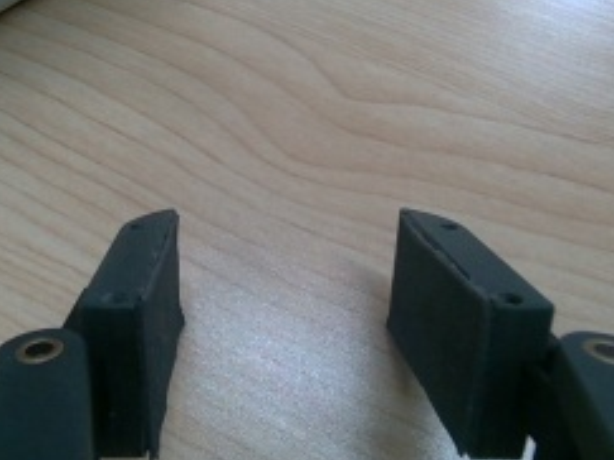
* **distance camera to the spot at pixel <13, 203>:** 12cm.
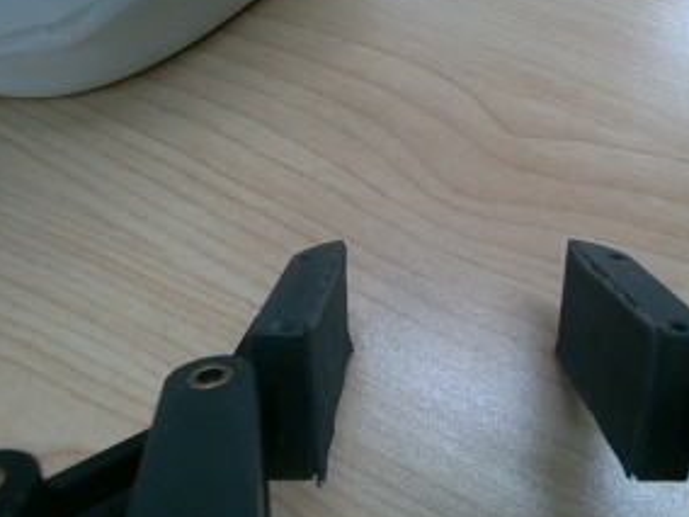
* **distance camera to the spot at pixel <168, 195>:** 14cm.
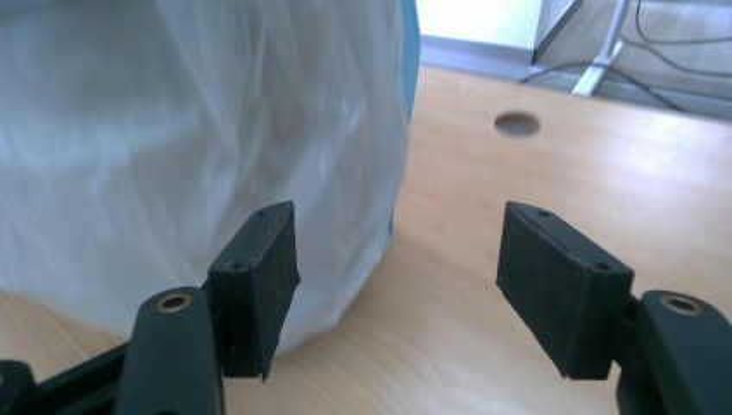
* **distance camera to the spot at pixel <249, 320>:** 7cm.
